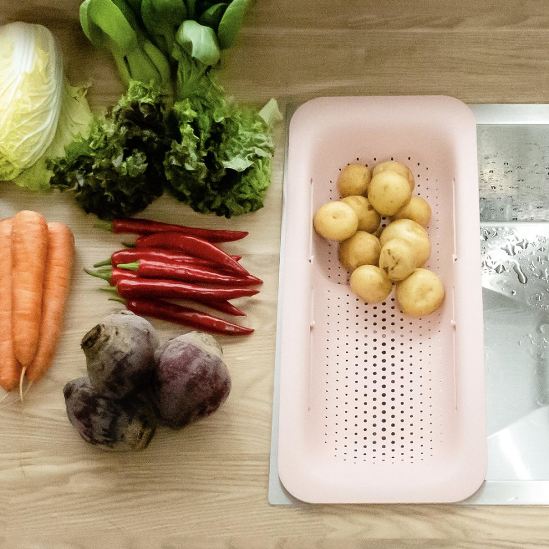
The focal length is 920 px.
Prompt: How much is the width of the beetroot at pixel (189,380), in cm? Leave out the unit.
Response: 7.5

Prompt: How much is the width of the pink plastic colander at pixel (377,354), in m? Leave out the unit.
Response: 0.218

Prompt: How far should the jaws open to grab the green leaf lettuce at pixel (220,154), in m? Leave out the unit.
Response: 0.115

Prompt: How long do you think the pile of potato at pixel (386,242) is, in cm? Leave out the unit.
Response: 18.1

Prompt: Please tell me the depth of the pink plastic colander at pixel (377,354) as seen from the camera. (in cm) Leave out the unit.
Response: 102.6

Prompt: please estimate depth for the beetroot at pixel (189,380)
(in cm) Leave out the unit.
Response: 88.4

